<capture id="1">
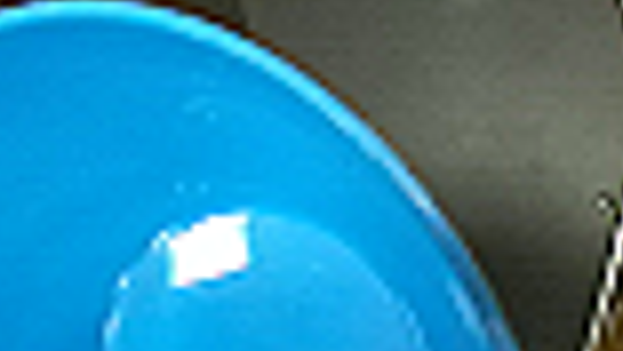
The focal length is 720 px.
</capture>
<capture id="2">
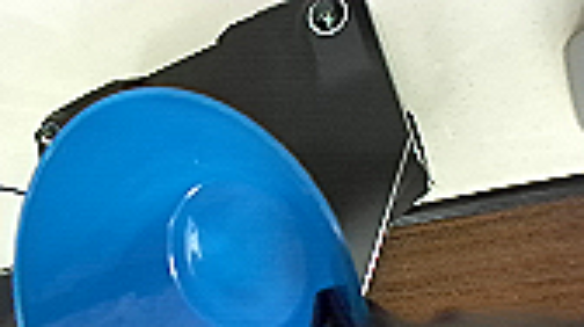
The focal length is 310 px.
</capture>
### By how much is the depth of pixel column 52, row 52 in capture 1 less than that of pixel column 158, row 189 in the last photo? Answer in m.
0.048 metres

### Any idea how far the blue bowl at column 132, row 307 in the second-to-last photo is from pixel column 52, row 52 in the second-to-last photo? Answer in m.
0.078 metres

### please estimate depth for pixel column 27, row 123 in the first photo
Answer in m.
0.160 metres

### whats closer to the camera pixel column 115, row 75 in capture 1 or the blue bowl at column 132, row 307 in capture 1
Pixel column 115, row 75 in capture 1

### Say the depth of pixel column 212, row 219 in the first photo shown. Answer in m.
0.186 metres

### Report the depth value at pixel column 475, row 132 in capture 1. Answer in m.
0.402 metres

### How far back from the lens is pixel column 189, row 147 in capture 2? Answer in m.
0.175 metres

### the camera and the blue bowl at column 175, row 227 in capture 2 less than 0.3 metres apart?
Yes

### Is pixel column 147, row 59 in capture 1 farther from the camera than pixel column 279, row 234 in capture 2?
No

